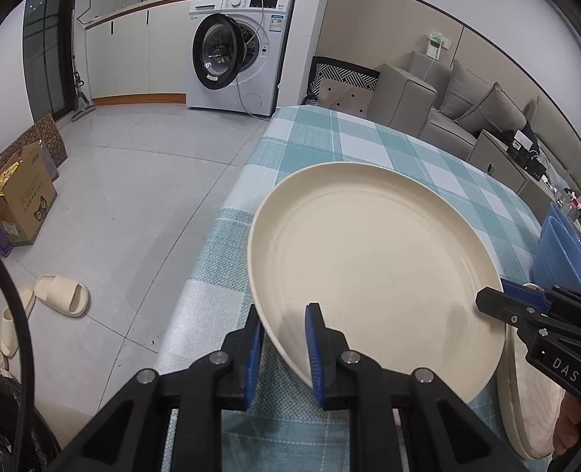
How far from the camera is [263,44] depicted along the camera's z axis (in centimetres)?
105.0

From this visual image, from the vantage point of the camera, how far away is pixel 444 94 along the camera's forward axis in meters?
1.30

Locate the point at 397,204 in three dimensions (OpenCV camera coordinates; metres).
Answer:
(0.092, -0.028, 0.195)

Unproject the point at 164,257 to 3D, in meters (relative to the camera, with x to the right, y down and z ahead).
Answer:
(-0.382, 0.061, 0.666)

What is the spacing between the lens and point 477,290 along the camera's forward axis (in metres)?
0.15

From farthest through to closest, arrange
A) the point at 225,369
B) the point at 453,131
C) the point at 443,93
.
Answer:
the point at 443,93
the point at 453,131
the point at 225,369

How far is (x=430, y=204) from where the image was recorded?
0.19m

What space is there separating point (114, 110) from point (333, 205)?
2.17 m

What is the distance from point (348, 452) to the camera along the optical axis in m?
0.09

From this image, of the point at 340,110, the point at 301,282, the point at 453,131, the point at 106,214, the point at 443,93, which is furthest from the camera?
the point at 340,110

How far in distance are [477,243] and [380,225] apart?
0.09 meters

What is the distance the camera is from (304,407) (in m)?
0.11

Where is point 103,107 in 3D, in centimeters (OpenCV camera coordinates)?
(-164.8, -118.1, 144.9)

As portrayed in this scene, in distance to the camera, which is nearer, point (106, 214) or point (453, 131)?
point (106, 214)

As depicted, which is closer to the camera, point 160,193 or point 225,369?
point 225,369

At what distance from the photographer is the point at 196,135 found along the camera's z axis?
1177 millimetres

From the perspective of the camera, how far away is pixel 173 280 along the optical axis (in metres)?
0.62

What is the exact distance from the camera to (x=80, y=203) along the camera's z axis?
730mm

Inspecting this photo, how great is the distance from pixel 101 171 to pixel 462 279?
132.4cm

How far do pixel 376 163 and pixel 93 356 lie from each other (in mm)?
751

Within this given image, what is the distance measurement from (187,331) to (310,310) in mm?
74

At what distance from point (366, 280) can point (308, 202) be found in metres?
0.07

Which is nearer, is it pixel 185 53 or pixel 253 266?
pixel 253 266
